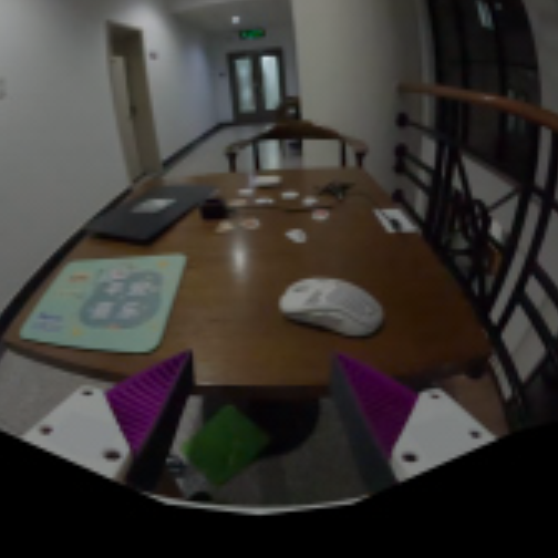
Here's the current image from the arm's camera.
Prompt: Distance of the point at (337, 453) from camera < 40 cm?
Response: No.

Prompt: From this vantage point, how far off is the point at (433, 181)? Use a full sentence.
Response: The image puts the point at (433, 181) at a depth of 116 cm.

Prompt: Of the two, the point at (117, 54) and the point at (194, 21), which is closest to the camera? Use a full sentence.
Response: Of the two, the point at (117, 54) and the point at (194, 21), the one nearest the camera is the point at (117, 54).

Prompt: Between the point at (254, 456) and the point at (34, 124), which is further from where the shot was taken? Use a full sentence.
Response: Of the two, the point at (34, 124) and the point at (254, 456), the farther is the point at (34, 124).

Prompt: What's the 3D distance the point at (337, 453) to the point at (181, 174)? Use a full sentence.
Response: Measured point to point, the point at (337, 453) and the point at (181, 174) are 363 cm apart.

